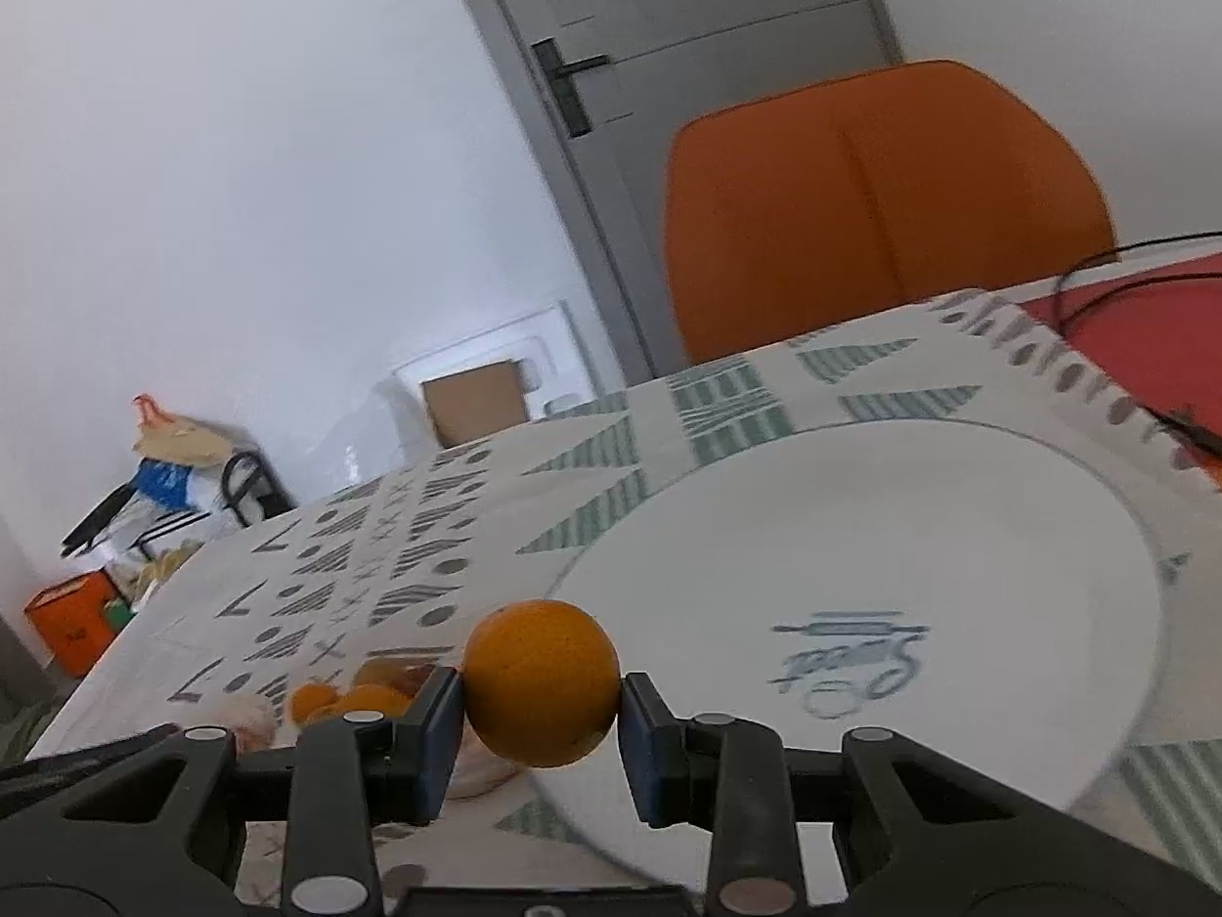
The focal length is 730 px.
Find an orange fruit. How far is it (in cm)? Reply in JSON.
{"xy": [543, 675], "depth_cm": 12.4}
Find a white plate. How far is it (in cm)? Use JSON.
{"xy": [950, 587], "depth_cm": 22.3}
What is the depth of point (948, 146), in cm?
58.6
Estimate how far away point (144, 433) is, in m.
1.796
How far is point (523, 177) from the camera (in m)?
1.512
